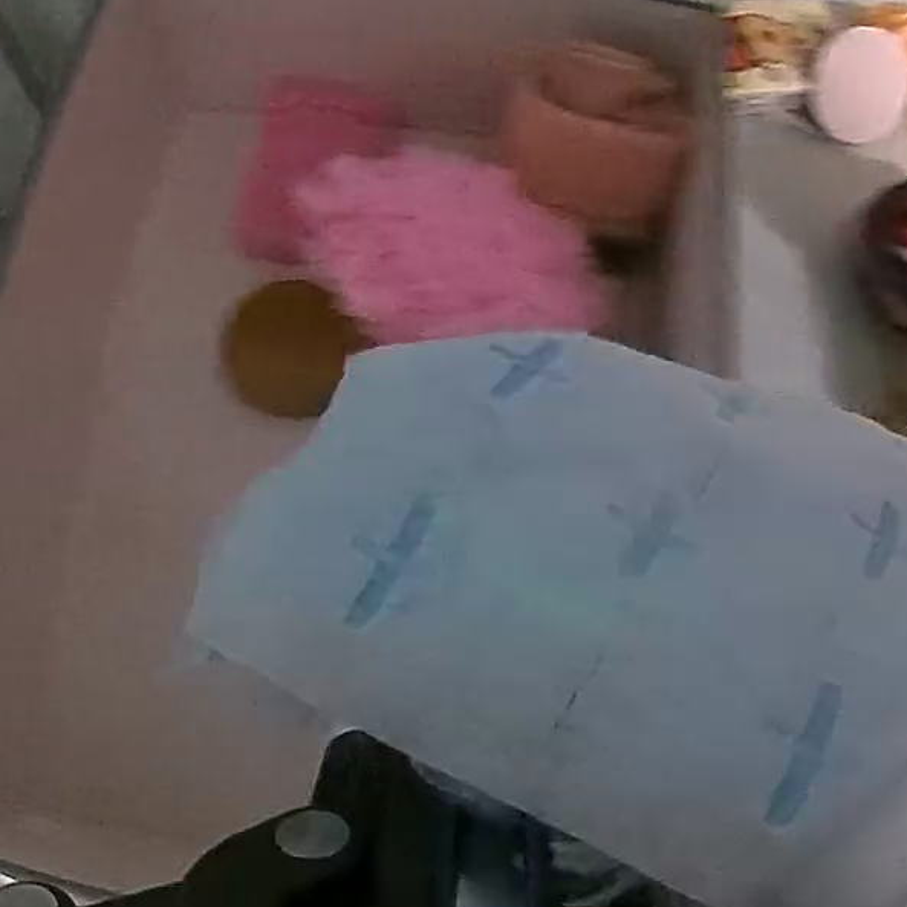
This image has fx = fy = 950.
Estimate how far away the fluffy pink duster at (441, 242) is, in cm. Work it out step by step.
Real span ≈ 8.7 cm
Endpoints: (305, 252), (580, 233)
Span in the image = √((580 − 305)² + (252 − 233)²) = 276 px
Distance from the camera = focal length × real span ÷ span in the image = 950 × 8.7 ÷ 276 = 29.9 cm
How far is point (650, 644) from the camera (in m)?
0.077
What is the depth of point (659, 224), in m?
0.332
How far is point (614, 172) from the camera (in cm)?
30.0
